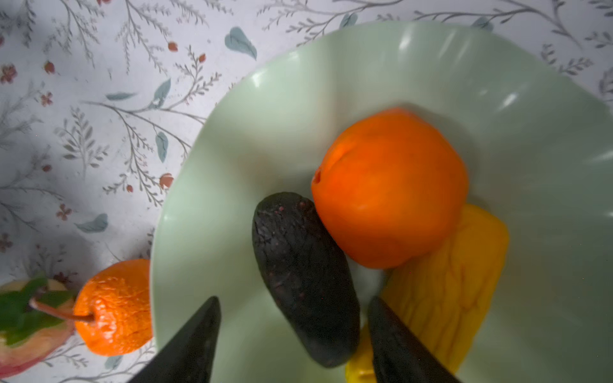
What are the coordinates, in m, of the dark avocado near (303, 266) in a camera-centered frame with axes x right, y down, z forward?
[0.004, 0.037, 0.104]
